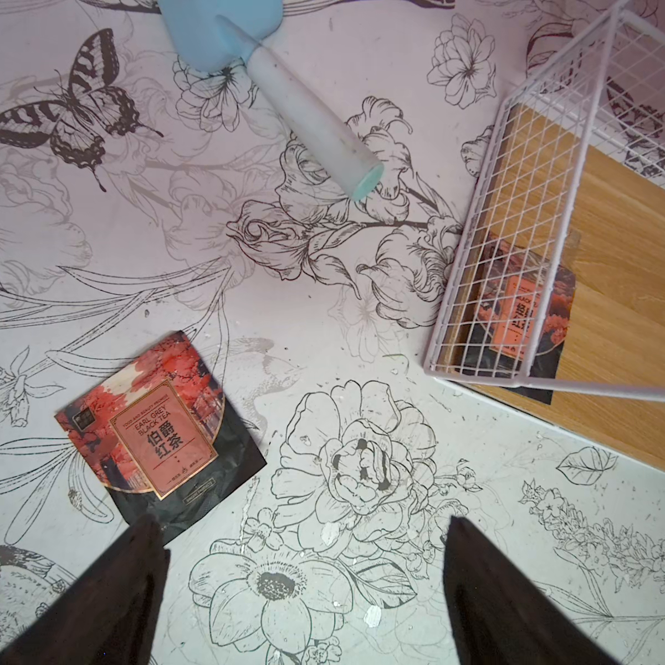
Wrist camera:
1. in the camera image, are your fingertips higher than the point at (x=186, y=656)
yes
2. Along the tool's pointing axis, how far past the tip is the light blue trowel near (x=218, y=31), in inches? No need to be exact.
8in
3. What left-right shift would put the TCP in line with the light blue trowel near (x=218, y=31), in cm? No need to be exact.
5cm left
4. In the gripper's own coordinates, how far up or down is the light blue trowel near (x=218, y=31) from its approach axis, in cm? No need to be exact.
14cm up
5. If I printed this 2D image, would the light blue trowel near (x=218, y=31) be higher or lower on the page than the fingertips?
higher
